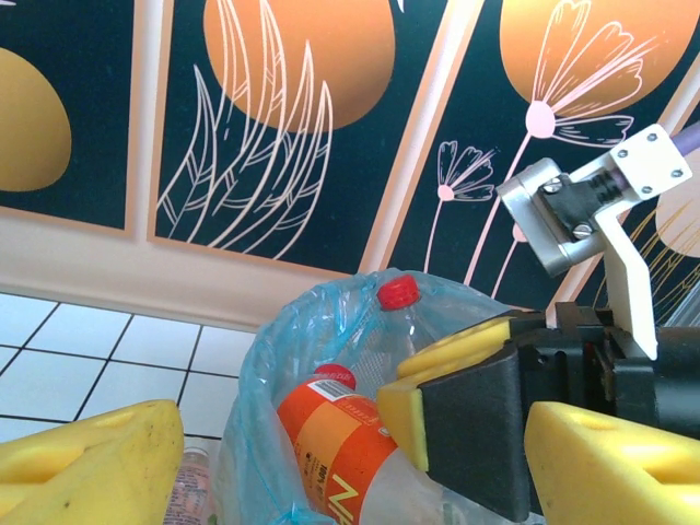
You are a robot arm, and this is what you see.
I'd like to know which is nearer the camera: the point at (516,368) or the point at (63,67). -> The point at (516,368)
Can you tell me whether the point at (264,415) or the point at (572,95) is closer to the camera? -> The point at (264,415)
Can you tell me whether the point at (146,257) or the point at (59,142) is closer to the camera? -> The point at (59,142)
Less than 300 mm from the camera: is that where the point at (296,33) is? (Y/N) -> N
